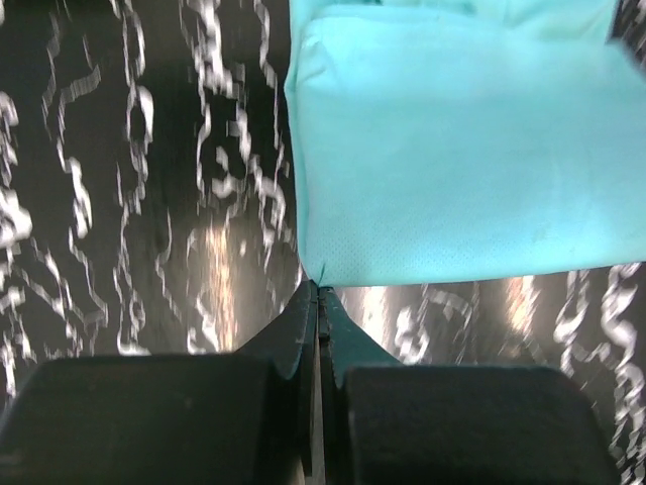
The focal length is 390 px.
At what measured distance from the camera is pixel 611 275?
30.9 centimetres

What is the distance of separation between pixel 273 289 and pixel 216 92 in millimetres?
152

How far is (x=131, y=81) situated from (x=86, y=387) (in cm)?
30.6

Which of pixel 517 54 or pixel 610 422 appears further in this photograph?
pixel 610 422

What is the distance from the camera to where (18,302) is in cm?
30.1

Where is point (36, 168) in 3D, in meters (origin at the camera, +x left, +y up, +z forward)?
(0.213, 0.058, 0.288)

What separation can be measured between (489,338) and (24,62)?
1.327 feet

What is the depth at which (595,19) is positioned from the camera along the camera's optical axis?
0.895 ft

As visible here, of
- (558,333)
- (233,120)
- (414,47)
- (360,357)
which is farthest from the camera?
(558,333)

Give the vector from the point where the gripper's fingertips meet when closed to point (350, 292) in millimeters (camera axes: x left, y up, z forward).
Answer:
(-22, -17, 157)

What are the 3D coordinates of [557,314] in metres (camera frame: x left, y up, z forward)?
(-0.188, -0.055, 0.314)

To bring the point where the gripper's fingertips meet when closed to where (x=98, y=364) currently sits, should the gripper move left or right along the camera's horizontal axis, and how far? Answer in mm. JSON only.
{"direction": "left", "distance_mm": 18}

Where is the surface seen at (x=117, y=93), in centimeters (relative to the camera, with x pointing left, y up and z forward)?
(15.0, 11.1, 28.3)

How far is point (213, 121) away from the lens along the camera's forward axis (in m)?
0.287

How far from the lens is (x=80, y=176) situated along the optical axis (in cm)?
29.0

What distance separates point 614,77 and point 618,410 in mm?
265

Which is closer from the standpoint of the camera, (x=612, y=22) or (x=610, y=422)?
(x=612, y=22)

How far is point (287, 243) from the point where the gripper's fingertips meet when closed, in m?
0.155

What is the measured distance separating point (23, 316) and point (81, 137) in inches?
5.75

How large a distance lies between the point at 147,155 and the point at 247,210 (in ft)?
0.274

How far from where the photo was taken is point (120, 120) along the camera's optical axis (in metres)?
0.285

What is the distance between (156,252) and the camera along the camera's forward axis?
0.980ft

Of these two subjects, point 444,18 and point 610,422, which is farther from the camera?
point 610,422

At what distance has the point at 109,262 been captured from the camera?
29.9 centimetres

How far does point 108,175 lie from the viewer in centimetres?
29.0

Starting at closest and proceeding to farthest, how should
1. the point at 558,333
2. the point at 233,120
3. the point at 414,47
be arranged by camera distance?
1. the point at 414,47
2. the point at 233,120
3. the point at 558,333

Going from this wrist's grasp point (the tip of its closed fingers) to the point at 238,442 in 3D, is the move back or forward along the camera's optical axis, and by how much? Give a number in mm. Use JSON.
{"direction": "back", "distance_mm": 116}
